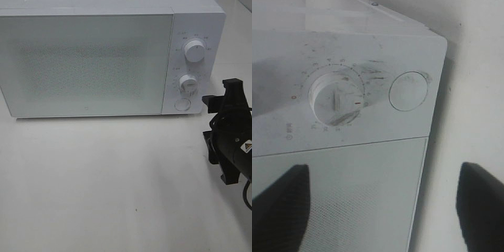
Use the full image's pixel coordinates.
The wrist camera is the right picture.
In this picture, how far from the camera is the button near 408,91? Roughly is fine. Don't use digits.
Answer:
two hundred forty-six millimetres
Of the point at 378,223 and the point at 323,49, which sits deeper in the scene?
Answer:
the point at 378,223
Please compare the point at 310,233 and the point at 288,131 and say which is nearer to the camera.
Answer:
the point at 288,131
Am I right that the point at 473,153 is closer to the camera than the point at 491,186, or not? Write 1 for yes and 0 for no.
Answer:
0
Range to the point at 286,189? Roughly is fine. Don't use digits.
Answer:
ninety-six millimetres
Checking: how far is the button near 408,91 from the point at 378,223? Roughly is fine. Don't use digits.
Answer:
one hundred forty-one millimetres
